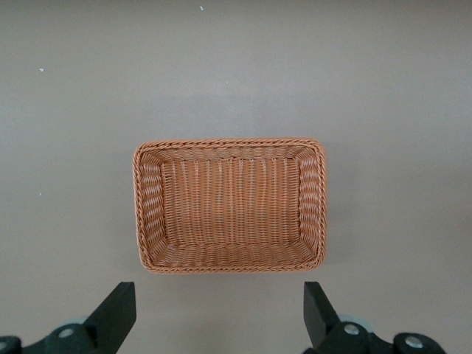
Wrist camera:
Relative to the camera, the brown basket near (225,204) sits at a depth of twenty-two inches.
